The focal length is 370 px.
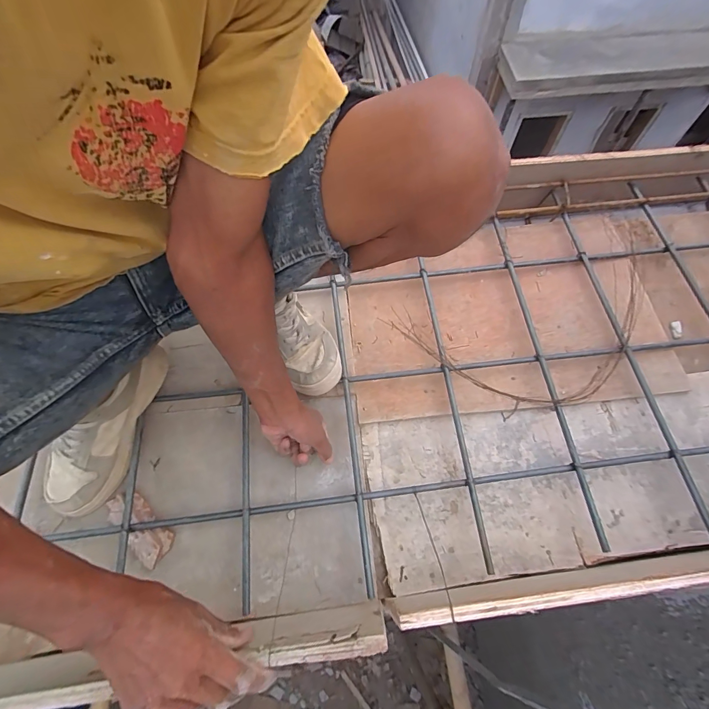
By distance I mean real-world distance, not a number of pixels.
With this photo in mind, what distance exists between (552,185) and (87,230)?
0.812 meters

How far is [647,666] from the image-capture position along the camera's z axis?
1.435 m

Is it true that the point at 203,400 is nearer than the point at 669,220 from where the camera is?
Yes

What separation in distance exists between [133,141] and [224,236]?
8.6cm

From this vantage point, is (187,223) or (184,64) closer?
(184,64)

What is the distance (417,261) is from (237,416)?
0.422 m

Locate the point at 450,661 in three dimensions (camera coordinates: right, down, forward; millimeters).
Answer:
(516, 1655, 2014)

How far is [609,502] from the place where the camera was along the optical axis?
0.562m

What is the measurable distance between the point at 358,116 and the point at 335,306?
1.281 feet

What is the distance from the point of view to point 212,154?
24.7cm

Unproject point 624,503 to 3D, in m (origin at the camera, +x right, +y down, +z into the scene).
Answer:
(0.406, 0.224, 0.562)

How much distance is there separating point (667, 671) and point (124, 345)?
2025 millimetres

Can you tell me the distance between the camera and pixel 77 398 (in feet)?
1.242

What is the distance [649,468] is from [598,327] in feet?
0.785

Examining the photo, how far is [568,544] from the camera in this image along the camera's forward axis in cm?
54.4

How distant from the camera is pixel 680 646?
1.280 meters

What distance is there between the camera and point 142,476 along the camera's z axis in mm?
568

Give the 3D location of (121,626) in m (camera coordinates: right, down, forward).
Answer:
(-0.185, 0.216, 0.296)

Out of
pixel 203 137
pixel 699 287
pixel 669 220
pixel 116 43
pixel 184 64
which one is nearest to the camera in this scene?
pixel 116 43

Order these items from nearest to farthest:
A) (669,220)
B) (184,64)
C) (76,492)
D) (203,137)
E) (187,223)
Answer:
(184,64), (203,137), (187,223), (76,492), (669,220)

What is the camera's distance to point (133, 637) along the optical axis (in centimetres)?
29.8

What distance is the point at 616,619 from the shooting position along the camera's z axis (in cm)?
156.6

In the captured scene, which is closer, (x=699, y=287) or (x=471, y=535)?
(x=471, y=535)
